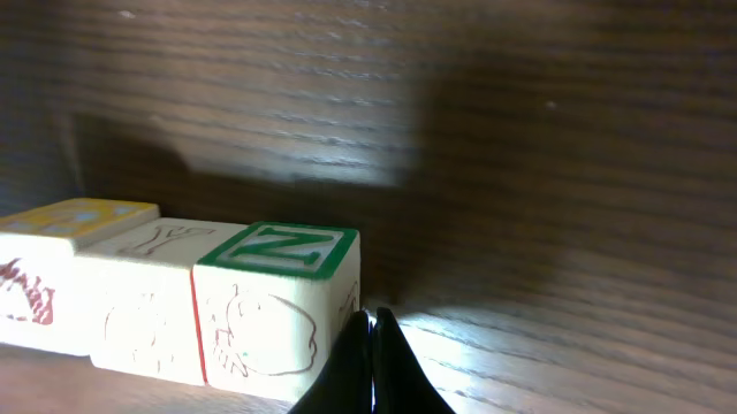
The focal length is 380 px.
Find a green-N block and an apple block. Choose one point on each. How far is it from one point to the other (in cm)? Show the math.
Green-N block: at (297, 251), depth ≈ 8.3 cm
Apple block: at (278, 280), depth ≈ 7.2 cm
Difference in the image plane ≈ 0.4 cm
Depth difference = 8.3 - 7.2 = 1.1 cm
Distance = sqrt(difference in the image plane^2 + depth difference^2) = sqrt(0.4^2 + 1.1^2) = 1.2 cm
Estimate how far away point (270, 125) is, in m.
0.10
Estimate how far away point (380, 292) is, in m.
0.10
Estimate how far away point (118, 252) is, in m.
0.08
